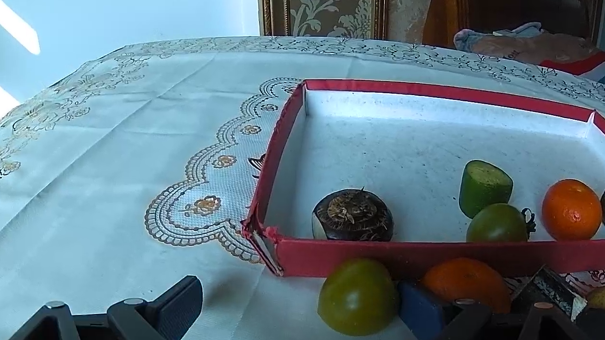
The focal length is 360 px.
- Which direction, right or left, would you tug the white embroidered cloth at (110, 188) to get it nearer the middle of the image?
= right
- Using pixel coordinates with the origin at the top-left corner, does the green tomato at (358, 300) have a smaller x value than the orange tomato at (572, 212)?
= yes
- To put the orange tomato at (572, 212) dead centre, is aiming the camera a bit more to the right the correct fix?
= yes
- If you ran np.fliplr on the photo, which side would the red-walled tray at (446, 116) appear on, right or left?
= left
